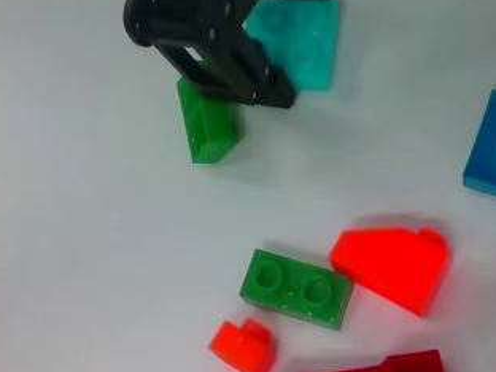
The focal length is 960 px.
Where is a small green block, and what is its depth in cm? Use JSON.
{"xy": [283, 285], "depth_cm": 29.4}
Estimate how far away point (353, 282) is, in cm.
30.0
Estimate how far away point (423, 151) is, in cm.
31.6
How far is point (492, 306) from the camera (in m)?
0.29
